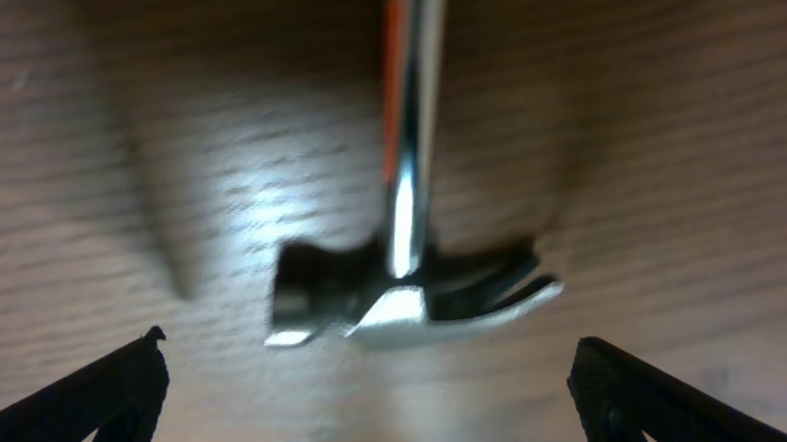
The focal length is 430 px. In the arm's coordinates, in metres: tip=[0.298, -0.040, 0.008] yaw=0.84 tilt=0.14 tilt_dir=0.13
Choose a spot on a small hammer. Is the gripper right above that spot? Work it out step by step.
Small hammer: at (396, 296)
Where the gripper would land: (359, 334)
Offset right in the picture ≈ 0.009 m
Offset up in the picture ≈ 0.012 m
Picture right, in the arm's axes = (cos(yaw), sin(yaw)) = (cos(0.84), sin(0.84)) = (0.667, 0.745)
Picture up, in the arm's axes = (-sin(yaw), cos(yaw)) = (-0.745, 0.667)
Move = offset right · picture right + offset up · picture up = 0.009 · (0.667, 0.745) + 0.012 · (-0.745, 0.667) = (-0.003, 0.015) m
Target = tip + move = (0.298, -0.040) + (-0.003, 0.015) = (0.295, -0.025) m
Length of the move = √((-0.003)² + 0.015²) = 0.015 m
Lined up (within 0.02 m)? 0.015 < 0.02, so yes
